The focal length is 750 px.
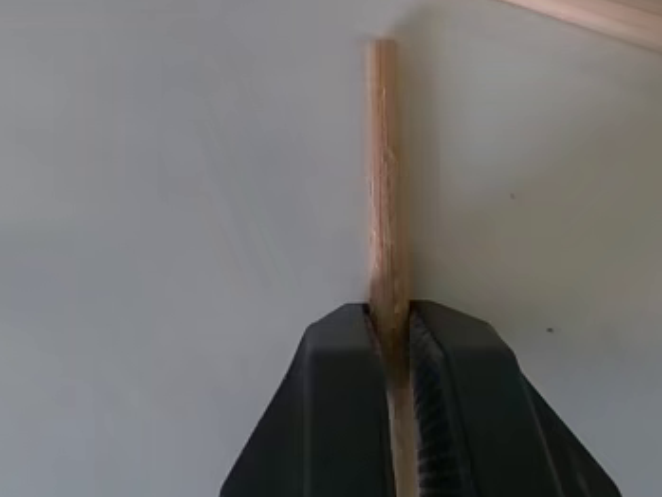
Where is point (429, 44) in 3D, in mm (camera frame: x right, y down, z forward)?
(13, -27, 102)

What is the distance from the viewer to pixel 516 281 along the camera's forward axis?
100 mm

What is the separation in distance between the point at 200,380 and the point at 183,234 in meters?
0.021

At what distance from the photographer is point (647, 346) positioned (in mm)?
97

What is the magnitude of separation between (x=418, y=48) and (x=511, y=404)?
2.05 inches

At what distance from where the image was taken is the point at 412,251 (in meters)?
0.102

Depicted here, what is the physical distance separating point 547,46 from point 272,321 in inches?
2.05

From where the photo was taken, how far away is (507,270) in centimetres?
10.0

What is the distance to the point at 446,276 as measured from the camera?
10.1cm

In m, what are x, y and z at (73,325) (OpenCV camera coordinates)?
(-0.039, 0.012, 0.112)

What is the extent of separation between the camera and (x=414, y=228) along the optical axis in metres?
0.102

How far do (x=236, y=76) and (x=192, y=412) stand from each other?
0.049 meters

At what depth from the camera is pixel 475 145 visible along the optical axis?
10.0 centimetres

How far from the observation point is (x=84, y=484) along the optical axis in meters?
0.113

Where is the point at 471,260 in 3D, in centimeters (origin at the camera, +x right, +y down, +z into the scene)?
(1.9, 0.2, 10.1)

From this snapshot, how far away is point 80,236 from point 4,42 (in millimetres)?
33

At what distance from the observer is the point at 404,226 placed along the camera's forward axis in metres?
0.102

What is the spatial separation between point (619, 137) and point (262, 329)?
0.177 feet
